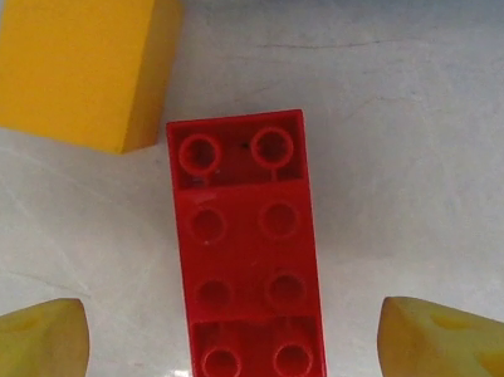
For the yellow brick at (88, 33) to be kept by the crop, which half of the frame should be trimmed off, right or left?
A. left
B. right
=> B
If you crop this photo from the bottom edge upward, is the yellow brick at (88, 33) the last of the two to be cut away, compared with the red lego at (239, 169)?
A. no
B. yes
=> B
A horizontal line sweeps up the photo from the bottom edge. Which of the yellow brick at (88, 33) or the red lego at (239, 169) does it touch first?
A. the red lego
B. the yellow brick
=> A
Is a rightward move in the image the correct choice for getting from the red lego at (239, 169) to the yellow brick at (88, 33)?
A. no
B. yes
=> A
